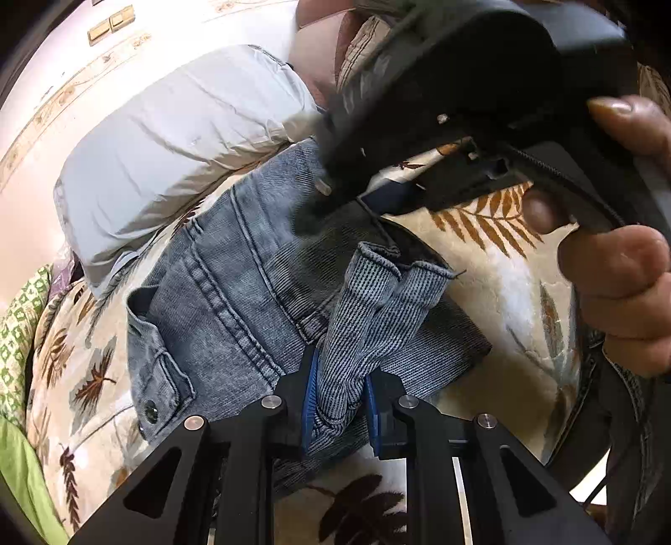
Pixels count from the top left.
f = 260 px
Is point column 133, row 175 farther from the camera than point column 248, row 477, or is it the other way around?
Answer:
point column 133, row 175
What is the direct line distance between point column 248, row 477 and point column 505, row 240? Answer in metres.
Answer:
0.23
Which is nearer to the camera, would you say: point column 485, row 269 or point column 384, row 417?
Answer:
point column 384, row 417
